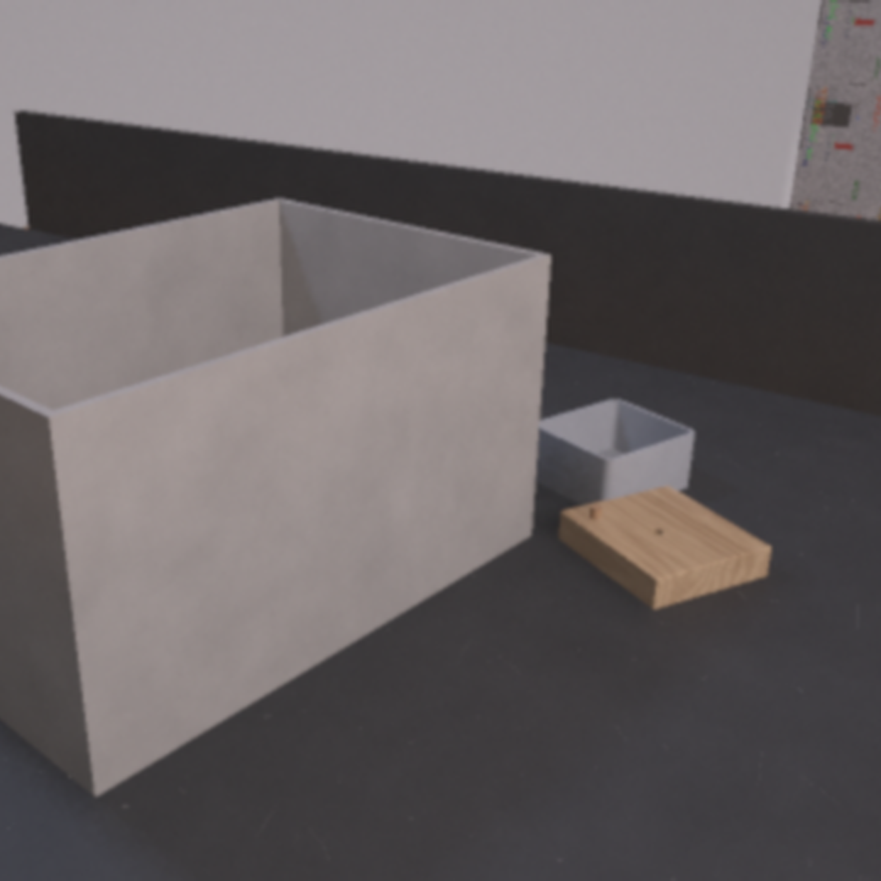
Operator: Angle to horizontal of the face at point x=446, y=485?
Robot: about 90 degrees
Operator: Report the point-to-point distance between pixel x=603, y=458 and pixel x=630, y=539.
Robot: about 8.1 centimetres
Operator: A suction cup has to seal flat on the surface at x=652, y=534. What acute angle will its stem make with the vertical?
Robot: about 1 degree
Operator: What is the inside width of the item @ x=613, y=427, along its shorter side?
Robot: about 7.9 centimetres
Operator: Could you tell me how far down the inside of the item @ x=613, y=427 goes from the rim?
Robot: about 4.3 centimetres
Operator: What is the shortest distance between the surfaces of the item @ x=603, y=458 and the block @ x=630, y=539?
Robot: about 1.2 centimetres
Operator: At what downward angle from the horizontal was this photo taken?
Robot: about 24 degrees
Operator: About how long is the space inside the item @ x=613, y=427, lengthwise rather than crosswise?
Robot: about 8.8 centimetres
